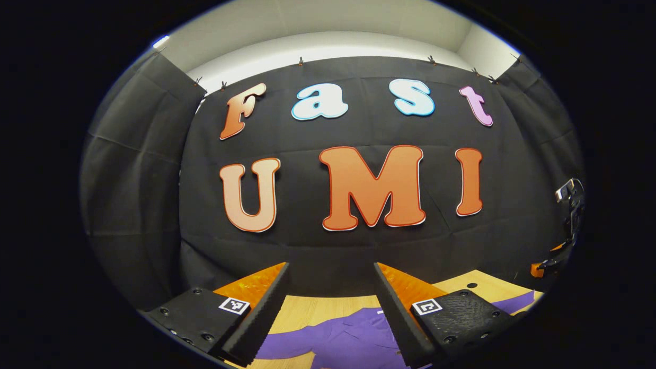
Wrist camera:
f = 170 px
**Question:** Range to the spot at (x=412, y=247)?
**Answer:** 55.9 cm.

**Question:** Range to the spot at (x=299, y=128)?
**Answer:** 66.0 cm.

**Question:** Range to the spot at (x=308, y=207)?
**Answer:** 62.6 cm.

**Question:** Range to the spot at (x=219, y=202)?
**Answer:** 68.7 cm.

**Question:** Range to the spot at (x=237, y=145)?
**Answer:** 69.5 cm.

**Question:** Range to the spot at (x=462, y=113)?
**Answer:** 56.0 cm.

